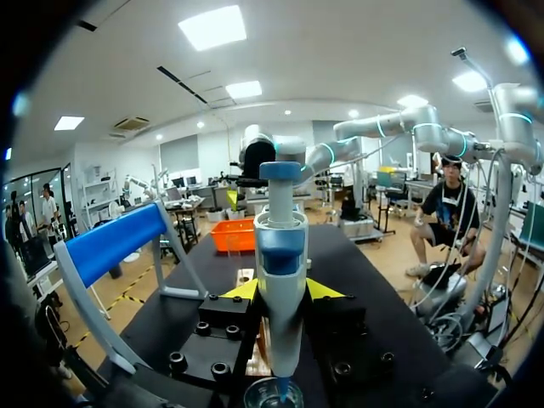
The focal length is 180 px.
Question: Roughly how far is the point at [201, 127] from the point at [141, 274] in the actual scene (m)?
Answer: 4.152 meters

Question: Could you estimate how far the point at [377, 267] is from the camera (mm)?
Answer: 1734 millimeters

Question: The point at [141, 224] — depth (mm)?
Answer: 284 millimeters

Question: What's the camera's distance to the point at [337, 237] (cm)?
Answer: 76.9 centimeters

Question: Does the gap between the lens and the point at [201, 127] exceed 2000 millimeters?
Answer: yes

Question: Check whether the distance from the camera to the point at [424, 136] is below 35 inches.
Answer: yes

